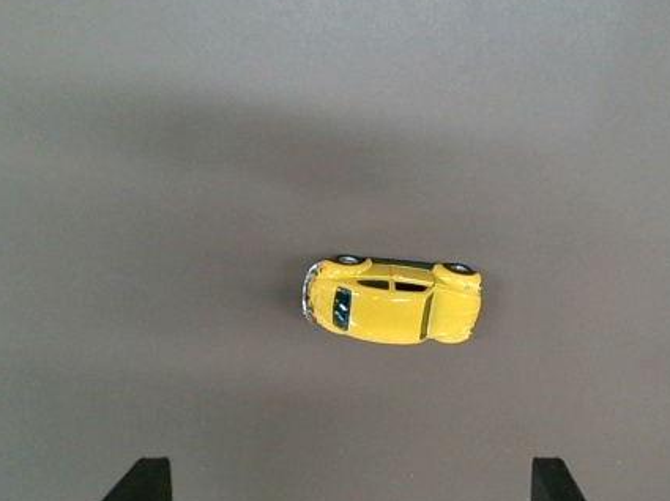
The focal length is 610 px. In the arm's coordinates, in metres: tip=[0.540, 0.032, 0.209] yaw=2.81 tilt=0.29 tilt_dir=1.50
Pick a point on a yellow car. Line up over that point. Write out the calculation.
Yellow car: pixel (390, 301)
Going straight down, the gripper lands at: (346, 211)
Error right in the picture ≈ 0.024 m
Error up in the picture ≈ -0.044 m
Picture right, in the arm's axes = (cos(yaw), sin(yaw)) = (cos(2.81), sin(2.81)) = (-0.946, 0.326)
Picture up, in the arm's axes = (-sin(yaw), cos(yaw)) = (-0.326, -0.946)
Move = error right × picture right + error up × picture up = 0.024 × (-0.946, 0.326) + (-0.044) × (-0.326, -0.946) = (-0.008, 0.049) m
Target = tip + move = (0.540, 0.032) + (-0.008, 0.049) = (0.532, 0.081) m
Distance to move = √((-0.008)² + 0.049²) = 0.050 m
Lined up already (within 0.02 m)? 0.050 ≥ 0.02, so no
